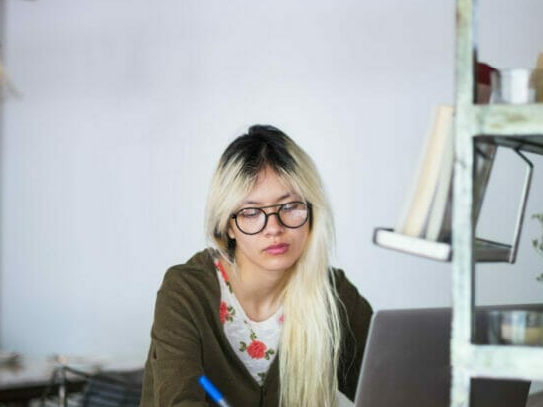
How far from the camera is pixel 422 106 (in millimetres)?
5618

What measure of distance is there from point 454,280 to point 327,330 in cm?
88

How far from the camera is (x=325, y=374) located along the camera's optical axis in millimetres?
2415

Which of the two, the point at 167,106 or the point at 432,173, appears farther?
the point at 167,106

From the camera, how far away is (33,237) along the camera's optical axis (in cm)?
677

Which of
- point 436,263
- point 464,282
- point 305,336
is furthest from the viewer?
point 436,263

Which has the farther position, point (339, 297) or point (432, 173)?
point (339, 297)

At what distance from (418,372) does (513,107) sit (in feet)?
1.70

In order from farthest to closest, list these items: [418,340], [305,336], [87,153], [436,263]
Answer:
[87,153], [436,263], [305,336], [418,340]

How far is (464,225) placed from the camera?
1.57 m

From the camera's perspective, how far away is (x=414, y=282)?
5.59 metres

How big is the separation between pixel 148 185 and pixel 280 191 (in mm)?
4032

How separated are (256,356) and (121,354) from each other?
409cm

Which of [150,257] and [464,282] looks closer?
[464,282]

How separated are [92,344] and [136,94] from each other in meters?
1.41

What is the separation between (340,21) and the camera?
19.1 ft

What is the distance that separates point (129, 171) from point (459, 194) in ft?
16.3

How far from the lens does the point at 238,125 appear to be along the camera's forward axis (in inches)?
239

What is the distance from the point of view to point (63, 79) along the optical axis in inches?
263

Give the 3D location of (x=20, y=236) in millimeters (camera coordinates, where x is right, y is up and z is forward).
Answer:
(-1457, -194, 6810)

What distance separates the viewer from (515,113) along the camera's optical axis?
1.56 metres

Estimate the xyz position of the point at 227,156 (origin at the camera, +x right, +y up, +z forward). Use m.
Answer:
(-0.09, 0.10, 2.39)

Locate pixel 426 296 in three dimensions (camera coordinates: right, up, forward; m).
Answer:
(0.75, -0.45, 5.57)
